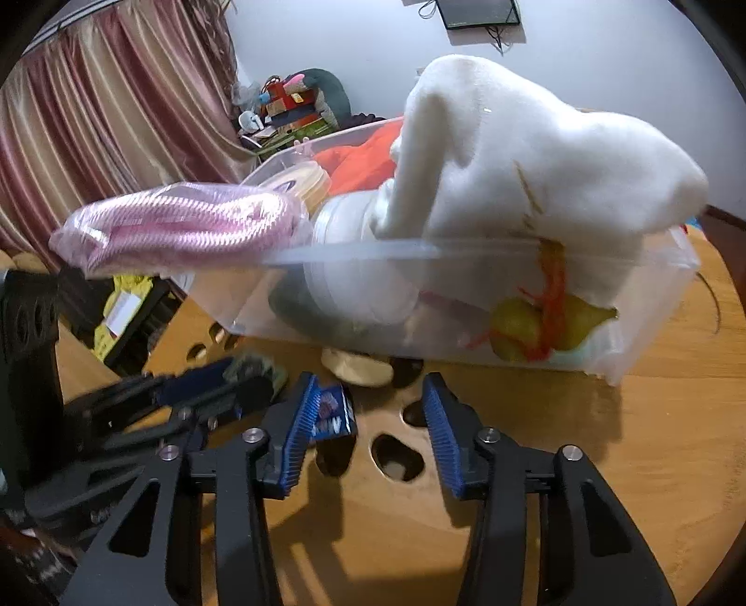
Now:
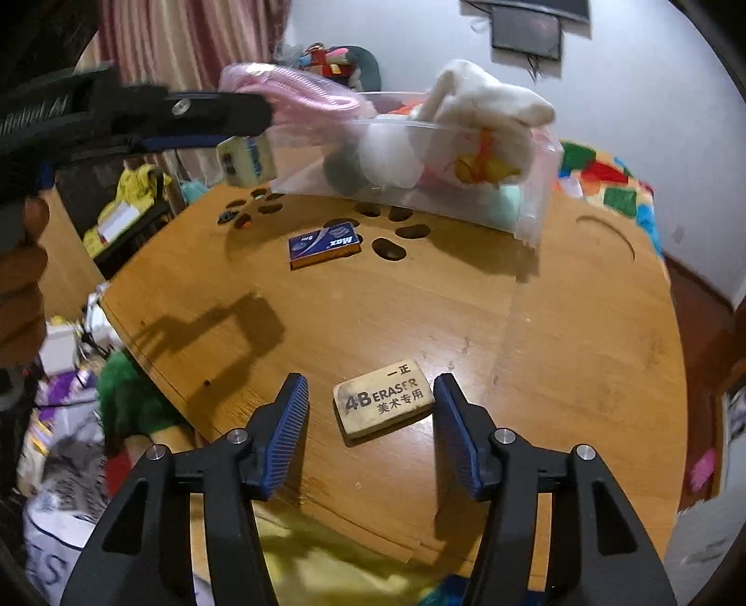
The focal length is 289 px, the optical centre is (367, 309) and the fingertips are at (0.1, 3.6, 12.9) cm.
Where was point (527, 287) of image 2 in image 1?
[608, 469]
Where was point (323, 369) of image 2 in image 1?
out of view
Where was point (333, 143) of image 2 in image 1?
[273, 269]
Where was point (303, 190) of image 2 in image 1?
[261, 332]
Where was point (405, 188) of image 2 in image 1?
[398, 322]
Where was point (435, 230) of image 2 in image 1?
[462, 391]
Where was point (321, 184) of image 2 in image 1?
[279, 326]
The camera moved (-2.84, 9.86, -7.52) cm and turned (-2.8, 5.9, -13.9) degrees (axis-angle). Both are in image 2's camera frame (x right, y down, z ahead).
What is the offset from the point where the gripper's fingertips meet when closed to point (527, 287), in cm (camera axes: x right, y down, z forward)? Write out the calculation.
Match in image 1: (608, 469)
Lens distortion: too large to triangulate
Depth ≈ 16.1 cm
Right of the camera ≈ 10.1 cm
Down from the camera ≈ -1.4 cm
From the fingertips = (right, down, depth) - fingertips = (10.1, -1.4, 16.1) - (0.1, 3.6, 12.9) = (10.0, -5.0, 3.2) cm
Between the fingers? no
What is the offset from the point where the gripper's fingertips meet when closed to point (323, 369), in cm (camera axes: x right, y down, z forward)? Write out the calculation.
Match in image 1: out of view, so can't triangulate
Depth ≈ 13.9 cm
Right of the camera = (x - centre x) × depth / focal length = (323 - 367) × 13.9 / 289 = -2.1 cm
Down from the camera = (y - centre y) × depth / focal length = (369 - 309) × 13.9 / 289 = 2.9 cm
From the fingertips = (right, down, depth) - fingertips = (-2.1, 2.9, 13.9) - (0.1, 3.6, 12.9) = (-2.2, -0.7, 1.0) cm
Between the fingers? maybe
